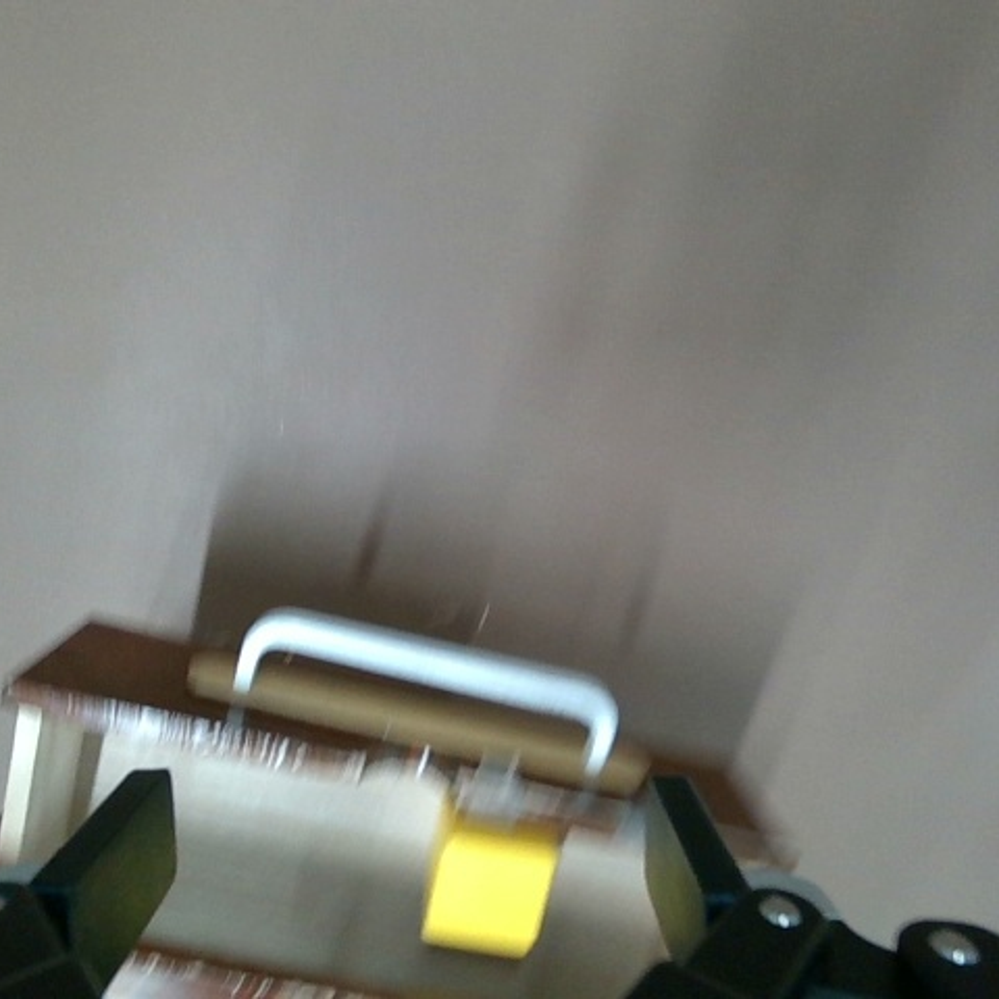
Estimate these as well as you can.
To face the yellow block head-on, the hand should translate 0.02 m to the right and 0.15 m down.
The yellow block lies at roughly 0.39 m from the camera.
